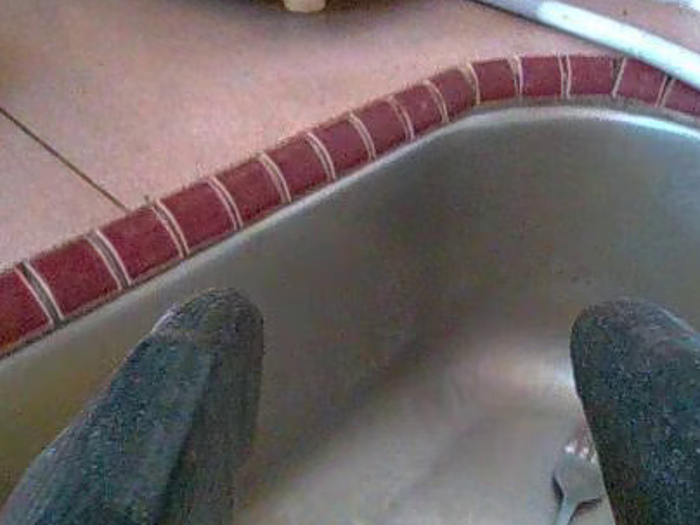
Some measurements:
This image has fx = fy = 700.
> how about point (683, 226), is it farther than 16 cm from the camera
Yes
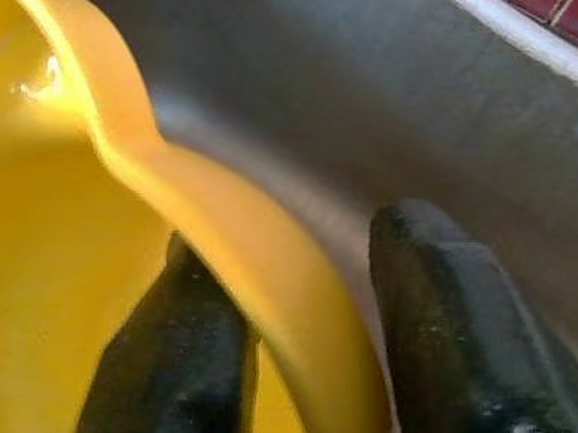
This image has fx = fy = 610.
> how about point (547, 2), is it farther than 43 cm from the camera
No
